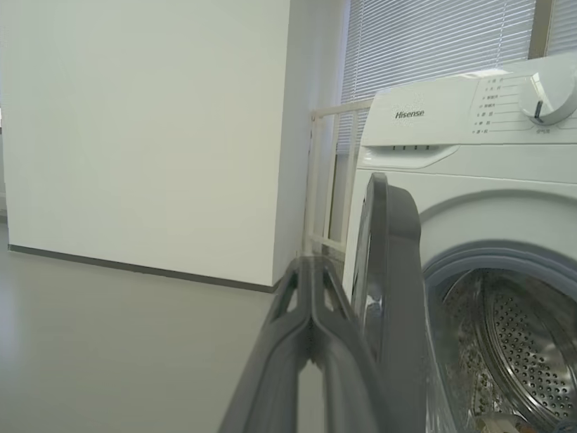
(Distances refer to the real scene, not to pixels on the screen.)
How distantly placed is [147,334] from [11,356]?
39.8 centimetres

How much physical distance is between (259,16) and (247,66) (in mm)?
230

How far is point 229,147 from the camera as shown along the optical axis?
1.75 metres

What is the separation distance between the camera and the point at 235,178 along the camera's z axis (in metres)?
1.78

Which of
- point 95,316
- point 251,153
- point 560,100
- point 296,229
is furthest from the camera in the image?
point 296,229

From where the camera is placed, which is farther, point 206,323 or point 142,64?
point 142,64

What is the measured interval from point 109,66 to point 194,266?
3.773ft

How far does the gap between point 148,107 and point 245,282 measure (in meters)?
1.05

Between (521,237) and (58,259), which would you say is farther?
(58,259)

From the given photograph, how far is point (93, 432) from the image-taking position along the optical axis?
811 mm

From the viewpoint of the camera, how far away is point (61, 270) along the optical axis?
70.57 inches

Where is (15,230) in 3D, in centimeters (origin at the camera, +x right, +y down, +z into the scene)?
(-162.9, 8.6, 208.3)

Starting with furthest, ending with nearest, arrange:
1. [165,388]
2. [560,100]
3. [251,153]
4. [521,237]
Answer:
[251,153] > [165,388] > [521,237] > [560,100]

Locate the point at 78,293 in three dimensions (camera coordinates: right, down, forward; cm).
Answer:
(-93.3, 34.2, 156.0)

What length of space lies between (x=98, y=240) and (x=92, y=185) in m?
0.31

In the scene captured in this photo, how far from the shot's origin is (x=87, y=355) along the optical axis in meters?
1.11

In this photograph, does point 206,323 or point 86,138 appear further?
point 86,138

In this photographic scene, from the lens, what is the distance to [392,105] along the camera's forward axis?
19.60 inches

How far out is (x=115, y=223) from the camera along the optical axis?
1949 mm

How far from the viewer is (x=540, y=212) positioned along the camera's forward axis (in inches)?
12.80

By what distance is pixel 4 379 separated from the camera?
0.95 meters

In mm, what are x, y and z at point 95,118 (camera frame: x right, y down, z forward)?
(-1045, -533, 1886)

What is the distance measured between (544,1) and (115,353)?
1.78m
